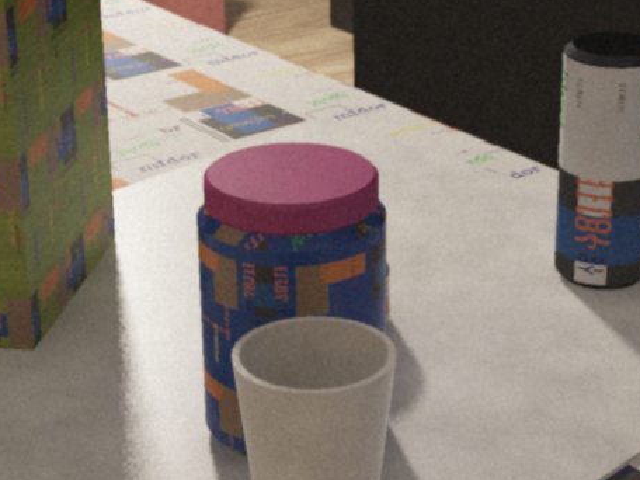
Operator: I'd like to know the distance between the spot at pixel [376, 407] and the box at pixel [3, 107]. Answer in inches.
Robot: 10.5
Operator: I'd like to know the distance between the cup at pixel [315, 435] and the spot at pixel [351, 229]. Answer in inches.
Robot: 4.3
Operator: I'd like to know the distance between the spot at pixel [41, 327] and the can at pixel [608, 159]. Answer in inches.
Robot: 12.1
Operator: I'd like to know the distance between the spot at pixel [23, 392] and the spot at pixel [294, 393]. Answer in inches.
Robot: 9.0
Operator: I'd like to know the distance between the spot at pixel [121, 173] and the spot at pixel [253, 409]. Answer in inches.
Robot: 18.3
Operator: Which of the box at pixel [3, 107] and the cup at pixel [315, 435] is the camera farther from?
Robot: box
